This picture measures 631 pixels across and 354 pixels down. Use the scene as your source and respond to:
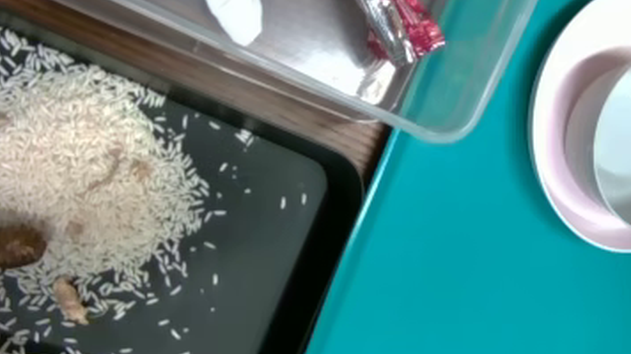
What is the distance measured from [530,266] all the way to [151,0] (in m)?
0.291

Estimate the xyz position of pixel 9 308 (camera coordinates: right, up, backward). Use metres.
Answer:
(-0.157, -0.069, -0.318)

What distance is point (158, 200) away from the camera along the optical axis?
0.326m

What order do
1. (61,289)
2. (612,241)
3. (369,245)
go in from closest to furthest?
(61,289) < (369,245) < (612,241)

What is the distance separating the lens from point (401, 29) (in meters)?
0.304

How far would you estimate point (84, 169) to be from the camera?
1.029ft

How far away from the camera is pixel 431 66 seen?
33.6cm

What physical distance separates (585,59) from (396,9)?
155mm

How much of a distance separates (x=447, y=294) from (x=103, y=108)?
23.6 centimetres

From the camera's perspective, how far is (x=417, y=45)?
302 mm

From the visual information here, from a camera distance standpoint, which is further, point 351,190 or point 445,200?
point 445,200

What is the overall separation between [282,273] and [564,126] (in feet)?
0.691

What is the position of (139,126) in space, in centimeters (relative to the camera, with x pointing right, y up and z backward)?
(-9.1, 2.6, -31.8)

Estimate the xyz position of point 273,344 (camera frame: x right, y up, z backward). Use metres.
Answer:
(-0.024, -0.100, -0.349)

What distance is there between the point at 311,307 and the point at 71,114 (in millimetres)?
166

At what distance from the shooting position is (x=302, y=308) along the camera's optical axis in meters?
0.346

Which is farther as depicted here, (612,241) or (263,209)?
(612,241)

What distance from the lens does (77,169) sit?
1.027 ft

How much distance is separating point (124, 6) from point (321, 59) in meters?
0.105

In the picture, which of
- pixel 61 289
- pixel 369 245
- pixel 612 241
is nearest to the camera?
pixel 61 289

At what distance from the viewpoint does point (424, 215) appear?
1.200ft

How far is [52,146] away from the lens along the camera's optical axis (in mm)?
309

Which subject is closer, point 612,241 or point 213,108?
point 213,108
